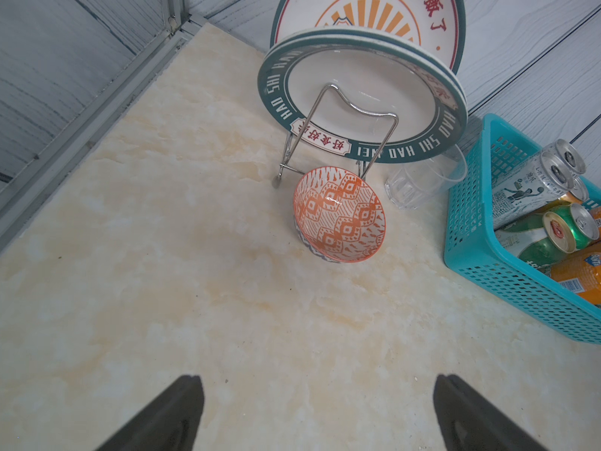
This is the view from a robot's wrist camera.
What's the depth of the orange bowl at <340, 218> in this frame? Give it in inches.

13 in

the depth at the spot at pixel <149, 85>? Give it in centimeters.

35 cm

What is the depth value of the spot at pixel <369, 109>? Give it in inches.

10 in

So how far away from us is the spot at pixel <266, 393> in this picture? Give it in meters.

0.24 m

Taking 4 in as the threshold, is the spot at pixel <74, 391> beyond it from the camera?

yes

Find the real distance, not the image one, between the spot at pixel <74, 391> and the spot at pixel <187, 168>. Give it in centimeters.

22 cm

